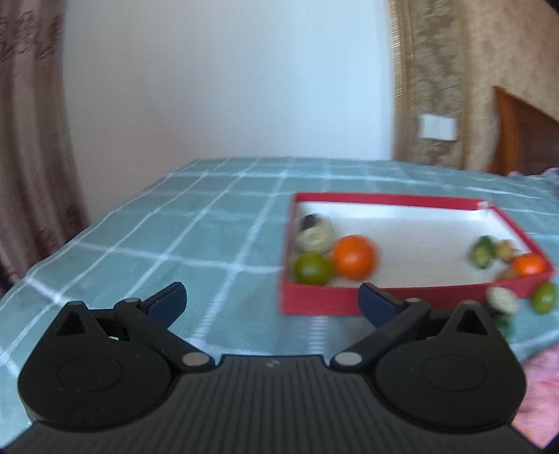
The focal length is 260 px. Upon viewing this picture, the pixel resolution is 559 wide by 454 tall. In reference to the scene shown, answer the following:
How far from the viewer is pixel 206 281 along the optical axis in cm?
24.5

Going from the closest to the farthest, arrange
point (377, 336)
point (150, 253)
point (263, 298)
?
1. point (377, 336)
2. point (263, 298)
3. point (150, 253)

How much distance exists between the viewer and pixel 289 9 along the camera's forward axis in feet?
2.199

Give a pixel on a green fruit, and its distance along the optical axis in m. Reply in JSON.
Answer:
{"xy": [311, 268], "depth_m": 0.210}

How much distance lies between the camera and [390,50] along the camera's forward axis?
67.9 cm

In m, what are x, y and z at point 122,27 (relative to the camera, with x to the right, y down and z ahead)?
(-0.540, -0.696, 0.620)

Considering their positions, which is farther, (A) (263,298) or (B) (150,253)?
(B) (150,253)

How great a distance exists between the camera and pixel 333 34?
0.717 m

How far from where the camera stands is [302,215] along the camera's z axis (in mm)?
349

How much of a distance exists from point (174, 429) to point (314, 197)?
0.331 metres

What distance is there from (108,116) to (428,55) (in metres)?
1.184

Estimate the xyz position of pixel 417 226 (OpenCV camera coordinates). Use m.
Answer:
(0.197, 0.006, 0.317)

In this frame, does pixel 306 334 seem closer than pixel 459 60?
Yes

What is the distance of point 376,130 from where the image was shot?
2.876 ft

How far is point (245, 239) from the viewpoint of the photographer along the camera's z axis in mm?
314

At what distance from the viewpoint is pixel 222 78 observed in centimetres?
76.2

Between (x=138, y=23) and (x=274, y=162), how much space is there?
728 millimetres

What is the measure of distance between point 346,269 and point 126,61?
958 mm
